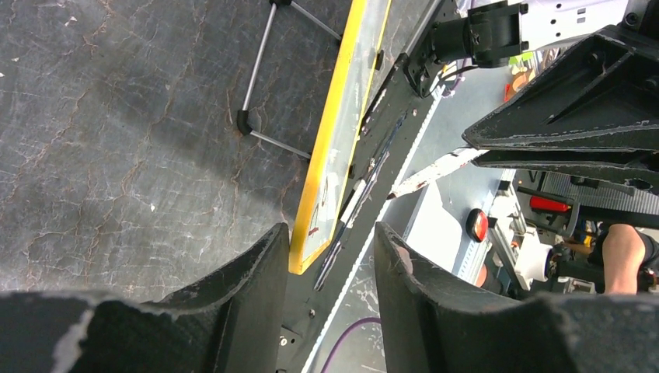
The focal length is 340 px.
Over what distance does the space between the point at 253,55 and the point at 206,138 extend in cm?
10.0

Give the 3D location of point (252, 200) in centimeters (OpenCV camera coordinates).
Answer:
(-8.9, 1.4, 36.4)

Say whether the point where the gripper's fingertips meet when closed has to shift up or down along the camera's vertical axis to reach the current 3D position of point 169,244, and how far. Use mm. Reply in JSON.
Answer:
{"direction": "down", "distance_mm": 34}

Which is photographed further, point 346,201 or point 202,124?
point 346,201

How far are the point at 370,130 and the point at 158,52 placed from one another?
28.9 cm

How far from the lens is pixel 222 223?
1.126ft

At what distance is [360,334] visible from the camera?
525 millimetres

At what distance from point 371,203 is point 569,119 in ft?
1.151

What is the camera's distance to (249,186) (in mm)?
359

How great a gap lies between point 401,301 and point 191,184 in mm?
284

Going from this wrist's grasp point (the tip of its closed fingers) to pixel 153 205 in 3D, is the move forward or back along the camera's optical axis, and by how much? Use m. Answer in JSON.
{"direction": "forward", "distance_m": 0.145}

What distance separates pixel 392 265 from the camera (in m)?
0.095

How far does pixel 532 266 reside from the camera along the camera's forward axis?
986 millimetres

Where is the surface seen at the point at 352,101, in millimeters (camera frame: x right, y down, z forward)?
(10, -50, 195)

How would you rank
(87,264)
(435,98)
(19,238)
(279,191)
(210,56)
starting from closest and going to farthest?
(19,238) → (87,264) → (210,56) → (279,191) → (435,98)

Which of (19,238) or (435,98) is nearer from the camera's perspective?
(19,238)

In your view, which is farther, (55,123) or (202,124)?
(202,124)

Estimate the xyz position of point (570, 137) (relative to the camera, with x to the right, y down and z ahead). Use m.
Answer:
(0.112, -0.024, 0.157)

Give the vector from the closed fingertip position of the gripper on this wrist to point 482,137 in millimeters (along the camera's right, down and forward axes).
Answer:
(80, -45, 28)

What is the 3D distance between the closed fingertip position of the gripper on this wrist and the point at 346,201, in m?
0.322

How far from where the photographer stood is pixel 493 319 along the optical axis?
0.126 ft

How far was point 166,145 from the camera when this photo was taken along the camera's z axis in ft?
0.972

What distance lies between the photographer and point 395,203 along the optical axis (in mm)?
551

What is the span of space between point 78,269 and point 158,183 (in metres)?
0.088

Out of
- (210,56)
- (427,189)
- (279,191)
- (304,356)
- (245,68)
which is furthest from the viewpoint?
(427,189)

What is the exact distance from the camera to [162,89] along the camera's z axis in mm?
288

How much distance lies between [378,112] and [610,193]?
3746 millimetres
